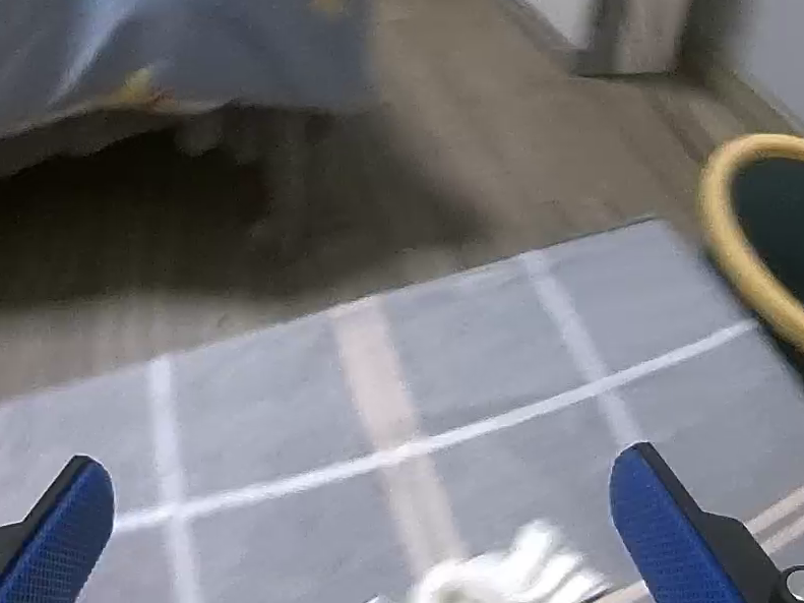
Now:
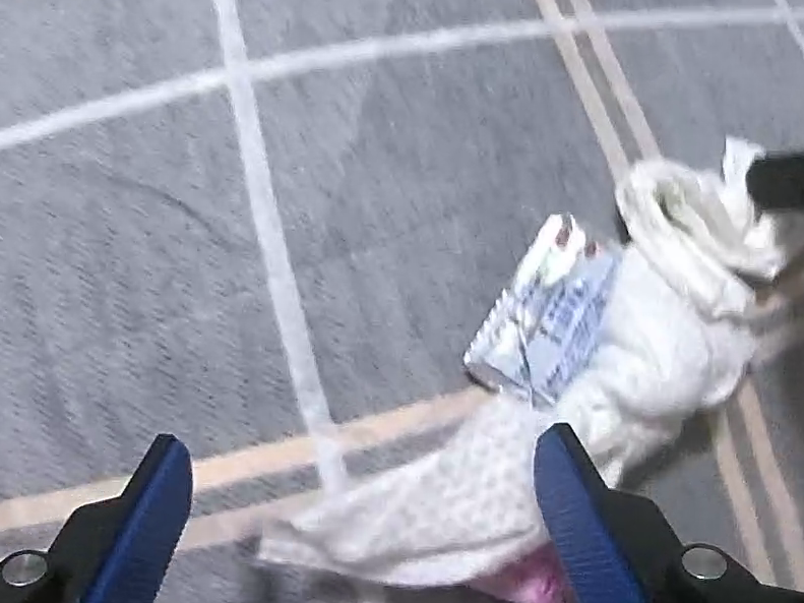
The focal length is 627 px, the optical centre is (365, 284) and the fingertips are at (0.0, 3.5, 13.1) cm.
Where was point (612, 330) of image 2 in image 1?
out of view
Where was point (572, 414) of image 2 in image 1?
out of view
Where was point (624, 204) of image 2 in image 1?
[418, 590]
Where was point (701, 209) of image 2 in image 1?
[473, 595]
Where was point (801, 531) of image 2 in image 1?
out of view
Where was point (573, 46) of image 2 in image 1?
[398, 473]
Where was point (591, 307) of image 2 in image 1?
out of view
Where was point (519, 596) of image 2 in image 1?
out of view
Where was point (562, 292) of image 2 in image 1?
out of view
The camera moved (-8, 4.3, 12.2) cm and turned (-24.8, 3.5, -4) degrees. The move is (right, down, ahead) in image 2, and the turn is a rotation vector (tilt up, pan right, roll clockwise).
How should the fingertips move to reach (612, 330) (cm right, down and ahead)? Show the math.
Same point in image 1: out of view, so can't triangulate
Depth: about 15.2 cm
Right of the camera: about 6.4 cm
Down from the camera: about 1.2 cm
From the fingertips = (right, down, depth) - fingertips = (6.4, 1.2, 15.2) - (0.0, 3.5, 13.1) = (6.4, -2.3, 2.1) cm
Is that point where the fingertips would close? no
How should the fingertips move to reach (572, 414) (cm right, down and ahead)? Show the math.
Same point in image 1: out of view, so can't triangulate
Depth: about 14.1 cm
Right of the camera: about 4.9 cm
Down from the camera: about 3.1 cm
From the fingertips = (right, down, depth) - fingertips = (4.9, 3.1, 14.1) - (0.0, 3.5, 13.1) = (4.9, -0.4, 1.0) cm
Is that point where the fingertips would close? maybe
